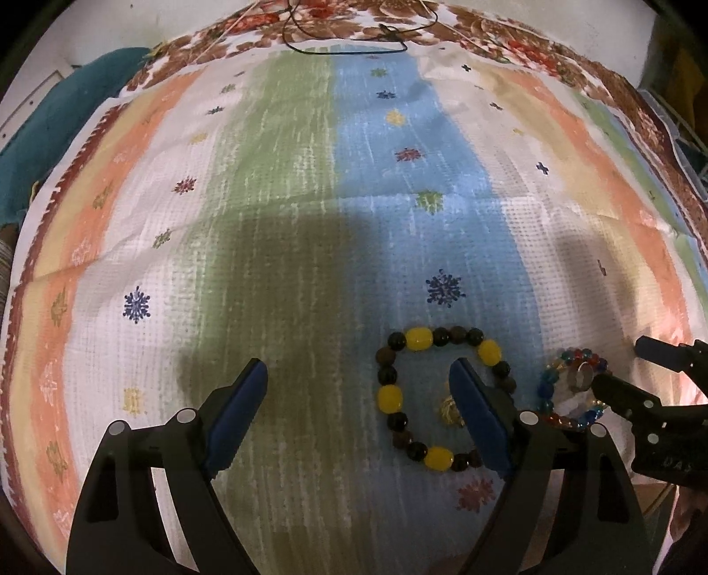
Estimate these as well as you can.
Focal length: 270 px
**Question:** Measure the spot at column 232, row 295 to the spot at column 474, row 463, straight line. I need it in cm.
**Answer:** It's about 15.5 cm.

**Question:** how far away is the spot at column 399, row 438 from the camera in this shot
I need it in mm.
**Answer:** I'd say 114 mm.

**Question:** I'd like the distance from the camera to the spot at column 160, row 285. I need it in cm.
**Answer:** The camera is 13.7 cm from the spot at column 160, row 285.

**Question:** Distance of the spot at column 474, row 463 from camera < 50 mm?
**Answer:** no

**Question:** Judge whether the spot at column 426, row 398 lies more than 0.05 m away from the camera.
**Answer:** yes

